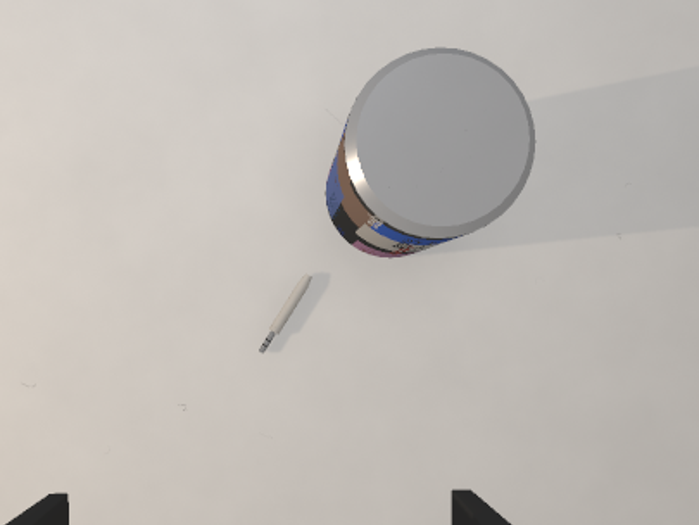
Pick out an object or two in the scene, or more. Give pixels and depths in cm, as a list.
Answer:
- can [430, 152]: 22.4 cm
- plug [287, 309]: 31.6 cm

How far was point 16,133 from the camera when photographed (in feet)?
1.018

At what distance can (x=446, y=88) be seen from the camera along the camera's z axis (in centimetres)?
22.6

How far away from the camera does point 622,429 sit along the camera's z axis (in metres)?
0.341

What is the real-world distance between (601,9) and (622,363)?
0.667 ft

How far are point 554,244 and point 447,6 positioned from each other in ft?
0.494

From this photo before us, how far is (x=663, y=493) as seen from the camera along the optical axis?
341mm

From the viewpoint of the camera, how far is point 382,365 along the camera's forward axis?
32.7 centimetres

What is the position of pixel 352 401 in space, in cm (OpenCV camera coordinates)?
(0.1, 8.2, 32.3)

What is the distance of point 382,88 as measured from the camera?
223 millimetres

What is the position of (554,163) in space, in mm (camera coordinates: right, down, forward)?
(115, -55, 346)

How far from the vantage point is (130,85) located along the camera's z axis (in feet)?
1.050

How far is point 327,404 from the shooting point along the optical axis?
32.1 centimetres
